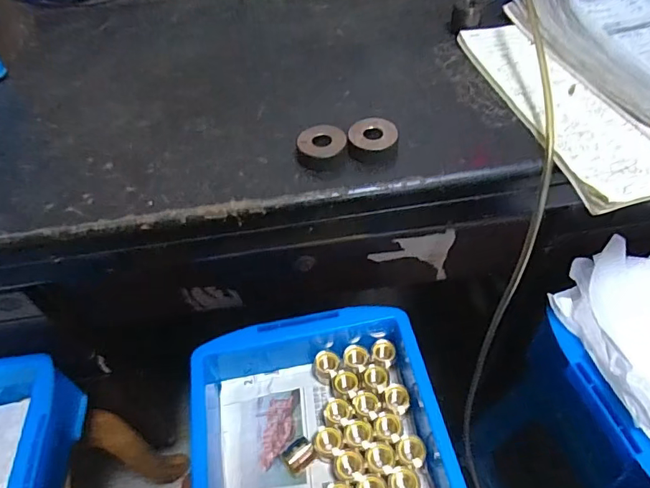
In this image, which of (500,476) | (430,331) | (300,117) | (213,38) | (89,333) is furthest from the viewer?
(430,331)

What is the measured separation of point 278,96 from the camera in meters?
0.45

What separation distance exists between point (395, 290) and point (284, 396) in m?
0.61

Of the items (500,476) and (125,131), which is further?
(500,476)

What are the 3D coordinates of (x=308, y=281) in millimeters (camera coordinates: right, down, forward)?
(-34, 77, 973)

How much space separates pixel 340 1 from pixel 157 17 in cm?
22.0

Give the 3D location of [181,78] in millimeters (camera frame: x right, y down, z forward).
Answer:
(-144, -166, 478)

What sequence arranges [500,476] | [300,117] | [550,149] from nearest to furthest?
[550,149] → [300,117] → [500,476]

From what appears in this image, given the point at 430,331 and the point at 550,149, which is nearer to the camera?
the point at 550,149

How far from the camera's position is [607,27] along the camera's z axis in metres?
0.47

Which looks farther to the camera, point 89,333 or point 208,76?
point 89,333

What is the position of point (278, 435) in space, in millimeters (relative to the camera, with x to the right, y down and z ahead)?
(-51, 211, 525)

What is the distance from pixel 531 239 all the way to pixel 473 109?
0.417 ft

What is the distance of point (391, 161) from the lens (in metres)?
0.39

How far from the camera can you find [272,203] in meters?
0.37

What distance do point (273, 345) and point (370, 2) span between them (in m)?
0.42

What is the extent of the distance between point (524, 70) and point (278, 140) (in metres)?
0.24

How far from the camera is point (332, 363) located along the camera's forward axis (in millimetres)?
552

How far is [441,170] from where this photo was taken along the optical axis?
37.4 cm

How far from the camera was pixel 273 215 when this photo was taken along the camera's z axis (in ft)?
1.22

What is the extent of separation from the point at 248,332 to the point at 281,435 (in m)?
0.12

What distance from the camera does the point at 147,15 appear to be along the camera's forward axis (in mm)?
574

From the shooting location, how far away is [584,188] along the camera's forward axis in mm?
351
